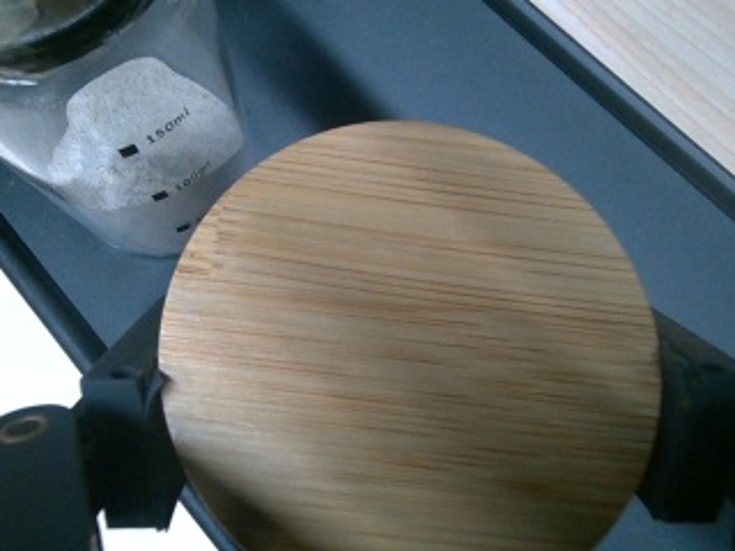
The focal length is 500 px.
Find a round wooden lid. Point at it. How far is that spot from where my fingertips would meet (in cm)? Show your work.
Where the fingertips would meet: at (383, 304), depth: about 11.2 cm
Round wooden lid: at (409, 366), depth: about 5.8 cm
Forward = object depth - fingertip depth = 5.8 - 11.2 = -5.4 cm
Right of the fingertips: about -0.1 cm
Down from the fingertips: about 0.4 cm
Straight-line distance = sqrt(forward^2 + right^2 + down^2) = sqrt((-5.4)^2 + (-0.1)^2 + 0.4^2) = 5.4 cm
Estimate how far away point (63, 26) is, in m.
0.072
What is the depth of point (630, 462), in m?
0.058
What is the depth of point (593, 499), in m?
0.057
